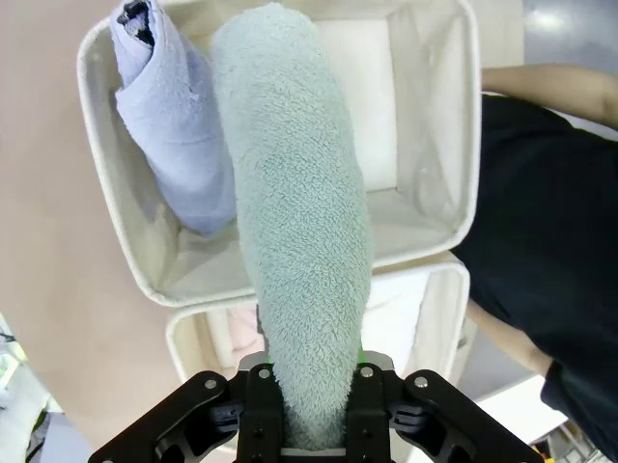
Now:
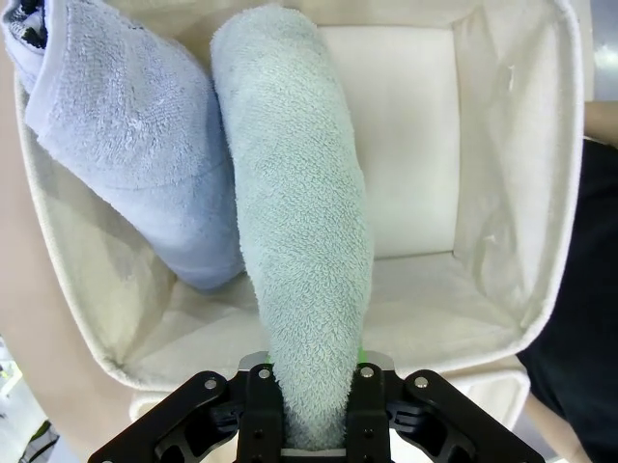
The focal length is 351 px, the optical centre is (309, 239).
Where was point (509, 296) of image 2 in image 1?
[442, 211]
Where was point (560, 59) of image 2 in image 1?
[464, 42]
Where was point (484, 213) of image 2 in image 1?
[417, 153]
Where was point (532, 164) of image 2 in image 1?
[448, 114]
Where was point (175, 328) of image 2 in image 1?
[191, 261]
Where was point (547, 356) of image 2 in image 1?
[485, 269]
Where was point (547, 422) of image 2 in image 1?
[498, 332]
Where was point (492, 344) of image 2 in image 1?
[434, 242]
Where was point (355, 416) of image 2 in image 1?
on the gripper
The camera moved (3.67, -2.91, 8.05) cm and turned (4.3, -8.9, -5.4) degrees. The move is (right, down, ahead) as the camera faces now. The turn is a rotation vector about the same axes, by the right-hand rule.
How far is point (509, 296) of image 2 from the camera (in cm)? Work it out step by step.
In image 1: (442, 211)
Lens distortion: too large to triangulate
Depth ≈ 21.0 cm
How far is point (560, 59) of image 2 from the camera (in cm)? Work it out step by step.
In image 1: (464, 42)
Lens distortion: too large to triangulate
Depth ≈ 13.0 cm
